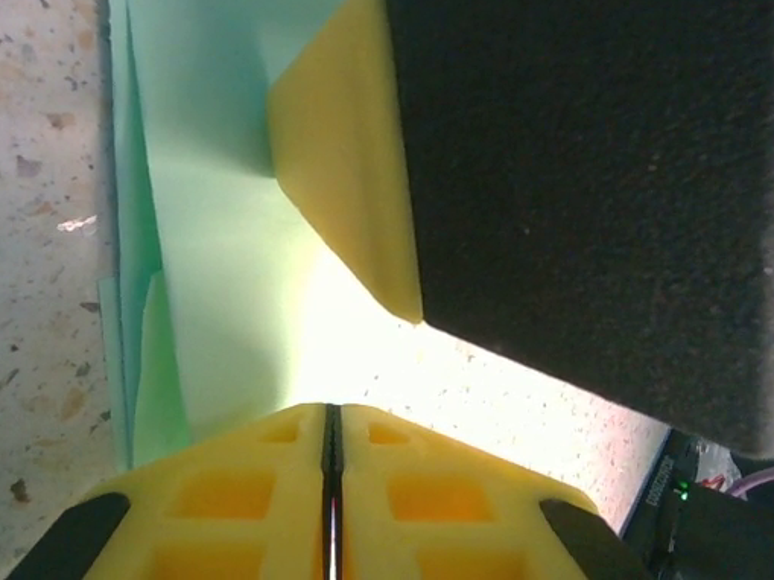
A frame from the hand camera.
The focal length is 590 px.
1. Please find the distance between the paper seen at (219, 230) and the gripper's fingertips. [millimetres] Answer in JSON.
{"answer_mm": 37}
